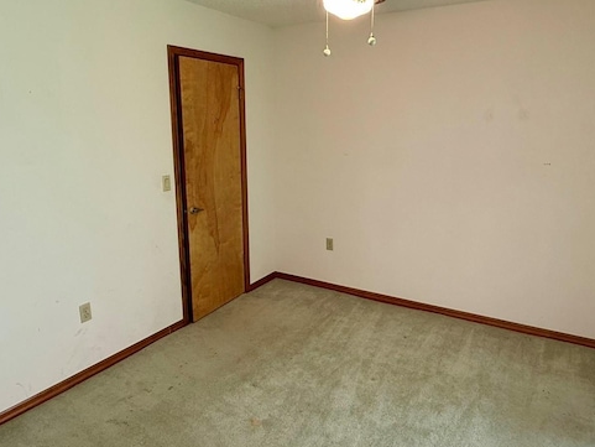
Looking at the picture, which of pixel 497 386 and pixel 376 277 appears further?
pixel 376 277

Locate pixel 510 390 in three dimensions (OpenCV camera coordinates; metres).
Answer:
(1.22, 0.95, 2.51)

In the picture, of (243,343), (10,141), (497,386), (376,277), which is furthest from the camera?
(376,277)

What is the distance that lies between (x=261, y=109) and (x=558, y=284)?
2664 millimetres

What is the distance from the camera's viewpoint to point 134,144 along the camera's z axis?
276 centimetres

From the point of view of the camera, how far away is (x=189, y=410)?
2.37 meters

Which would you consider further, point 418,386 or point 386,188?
point 386,188

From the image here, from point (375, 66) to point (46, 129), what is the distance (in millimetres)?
2302

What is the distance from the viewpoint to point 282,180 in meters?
4.03

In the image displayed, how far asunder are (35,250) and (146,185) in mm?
789

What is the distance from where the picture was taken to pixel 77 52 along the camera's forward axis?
237 centimetres

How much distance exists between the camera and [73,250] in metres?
2.50

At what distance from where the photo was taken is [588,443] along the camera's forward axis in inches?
82.7

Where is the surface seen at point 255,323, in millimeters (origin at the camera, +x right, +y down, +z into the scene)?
(-317, 756, 3337)

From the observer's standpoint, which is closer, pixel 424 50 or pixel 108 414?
pixel 108 414

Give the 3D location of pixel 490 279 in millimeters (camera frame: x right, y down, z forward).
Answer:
(1429, 408, 3219)

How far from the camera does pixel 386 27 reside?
126 inches

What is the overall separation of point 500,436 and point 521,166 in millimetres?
1713

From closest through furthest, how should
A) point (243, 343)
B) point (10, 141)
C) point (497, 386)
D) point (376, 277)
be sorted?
point (10, 141), point (497, 386), point (243, 343), point (376, 277)

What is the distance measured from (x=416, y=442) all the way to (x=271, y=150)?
8.74 ft

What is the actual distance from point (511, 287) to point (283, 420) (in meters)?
1.92

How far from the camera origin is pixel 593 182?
2737 millimetres

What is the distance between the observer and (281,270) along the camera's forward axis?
4.26 metres
